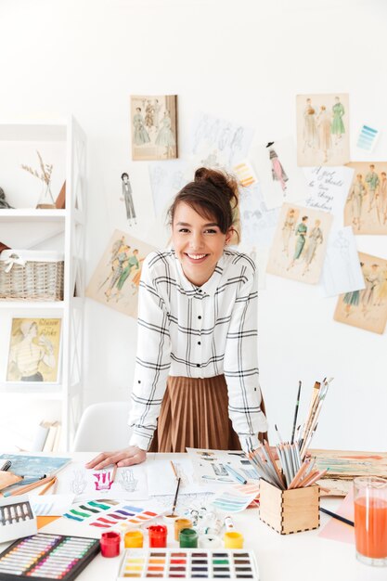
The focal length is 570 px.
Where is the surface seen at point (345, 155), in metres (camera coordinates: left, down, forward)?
(-0.67, -0.59, 2.48)

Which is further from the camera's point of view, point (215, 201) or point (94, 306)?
point (94, 306)

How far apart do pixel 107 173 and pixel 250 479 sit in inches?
64.7

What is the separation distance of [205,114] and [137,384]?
56.4 inches

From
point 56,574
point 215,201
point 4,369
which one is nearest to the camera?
point 56,574

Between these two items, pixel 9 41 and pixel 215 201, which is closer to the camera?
pixel 215 201

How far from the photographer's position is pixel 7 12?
8.26 feet

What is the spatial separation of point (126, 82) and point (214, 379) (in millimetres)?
1502

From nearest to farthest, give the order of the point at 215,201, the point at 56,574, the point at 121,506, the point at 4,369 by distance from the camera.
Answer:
the point at 56,574 → the point at 121,506 → the point at 215,201 → the point at 4,369

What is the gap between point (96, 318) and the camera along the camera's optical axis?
249cm

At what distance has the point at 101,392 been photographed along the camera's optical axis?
8.19 feet

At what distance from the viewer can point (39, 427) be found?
229 cm

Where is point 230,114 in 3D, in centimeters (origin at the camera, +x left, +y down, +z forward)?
(-16, -77, 250)

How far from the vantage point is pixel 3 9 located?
2.52 metres

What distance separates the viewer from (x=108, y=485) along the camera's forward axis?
119 centimetres

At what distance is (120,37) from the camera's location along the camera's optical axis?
250 centimetres

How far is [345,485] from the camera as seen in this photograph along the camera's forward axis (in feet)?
3.84

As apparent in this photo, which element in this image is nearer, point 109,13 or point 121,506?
point 121,506

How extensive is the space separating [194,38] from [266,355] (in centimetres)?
143

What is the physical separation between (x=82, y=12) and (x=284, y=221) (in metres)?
1.28

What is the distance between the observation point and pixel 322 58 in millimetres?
2488

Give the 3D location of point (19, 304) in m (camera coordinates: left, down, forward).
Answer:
(0.69, 0.06, 2.24)

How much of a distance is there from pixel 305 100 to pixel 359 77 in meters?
0.26
